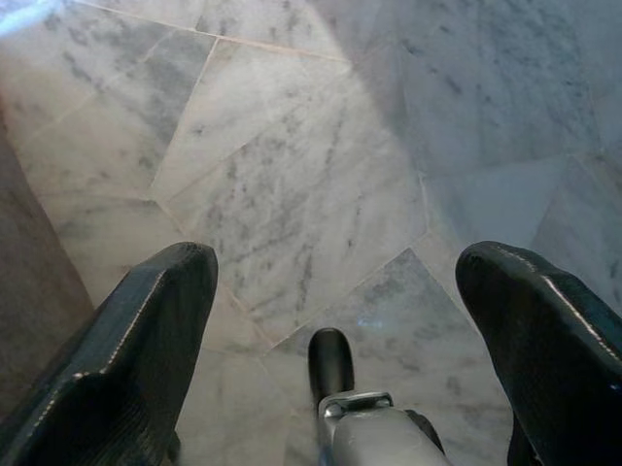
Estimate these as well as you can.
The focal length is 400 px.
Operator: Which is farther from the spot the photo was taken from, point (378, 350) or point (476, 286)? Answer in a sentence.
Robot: Point (378, 350) is farther.
